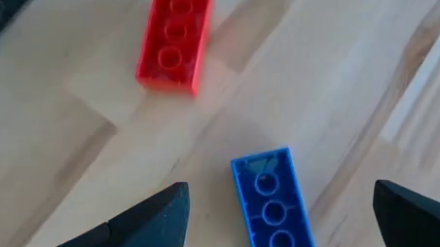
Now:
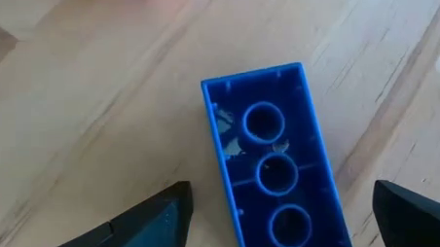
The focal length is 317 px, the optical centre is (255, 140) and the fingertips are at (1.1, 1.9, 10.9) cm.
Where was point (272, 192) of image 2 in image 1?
[271, 223]
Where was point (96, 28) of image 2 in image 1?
[163, 120]
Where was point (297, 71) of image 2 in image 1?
[286, 153]
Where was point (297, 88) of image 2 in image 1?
[286, 162]
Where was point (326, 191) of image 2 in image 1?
[302, 222]
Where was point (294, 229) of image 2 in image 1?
[284, 243]
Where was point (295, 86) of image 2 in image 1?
[285, 161]
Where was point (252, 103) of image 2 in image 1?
[260, 172]
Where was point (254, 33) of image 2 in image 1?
[259, 122]
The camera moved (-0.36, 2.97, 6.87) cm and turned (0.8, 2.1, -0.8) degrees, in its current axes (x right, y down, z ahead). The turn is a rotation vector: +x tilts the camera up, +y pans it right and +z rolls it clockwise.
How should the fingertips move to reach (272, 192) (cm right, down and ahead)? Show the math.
Match in image 1: (271, 223)
Lens distortion: small
Corrected for the turn = (271, 223) rotated by (-0.8, -2.1, 0.8) degrees = (258, 228)
Parallax in y = 228 − 192 = 36 px
Pixels from centre = 228 − 140 = 88 px
Depth = (focal length × move down − pixels from centre × move ahead) ÷ parallax = (317 × 2.97 − 88 × 6.87) ÷ 36 = (941.49 − 604.56) ÷ 36 = 336.93 ÷ 36 = 9.4 cm
Right of the camera = (x − centre x) × depth ÷ focal length = (272 − 255) × 9.4 ÷ 317 = 0.5 cm
Down from the camera = (y − centre y) × depth ÷ focal length = (192 − 140) × 9.4 ÷ 317 = 1.5 cm
Offset = (right, down, depth) − fingertips = (0.5, 1.5, 9.4) − (1.1, 1.9, 10.9) = (-0.6, -0.4, -1.5) cm
Between the fingers? yes
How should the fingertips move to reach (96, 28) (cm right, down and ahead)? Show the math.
Match in image 1: (163, 120)
Lens distortion: small
Corrected for the turn = (163, 120) rotated by (-0.8, -2.1, 0.8) degrees = (151, 123)
Parallax in y = 123 − 28 = 95 px
Pixels from centre = 123 − 140 = -17 px
Depth = (focal length × move down − pixels from centre × move ahead) ÷ parallax = (317 × 2.97 − (-17) × 6.87) ÷ 95 = (941.49 − (-116.79)) ÷ 95 = 1058.28 ÷ 95 = 11.1 cm
Right of the camera = (x − centre x) × depth ÷ focal length = (96 − 255) × 11.1 ÷ 317 = -5.6 cm
Down from the camera = (y − centre y) × depth ÷ focal length = (28 − 140) × 11.1 ÷ 317 = -3.9 cm
Offset = (right, down, depth) − fingertips = (-5.6, -3.9, 11.1) − (1.1, 1.9, 10.9) = (-6.7, -5.8, 0.2) cm
Between the fingers? no
